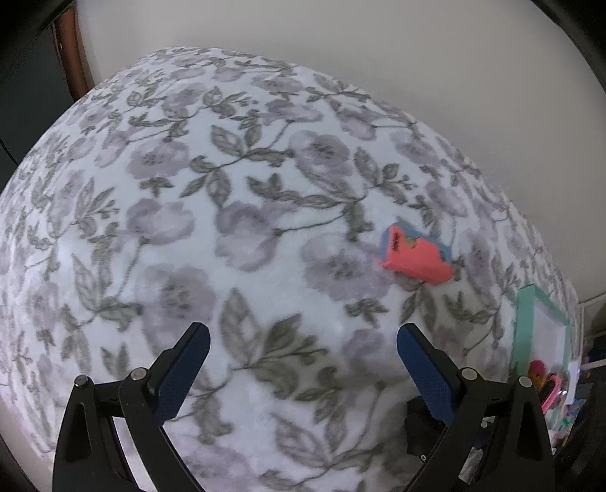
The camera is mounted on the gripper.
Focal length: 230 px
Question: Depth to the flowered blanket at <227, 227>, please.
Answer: About 175 mm

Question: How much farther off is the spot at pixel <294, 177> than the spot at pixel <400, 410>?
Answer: About 54 mm

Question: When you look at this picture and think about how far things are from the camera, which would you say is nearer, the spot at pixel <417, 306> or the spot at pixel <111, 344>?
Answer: The spot at pixel <111, 344>

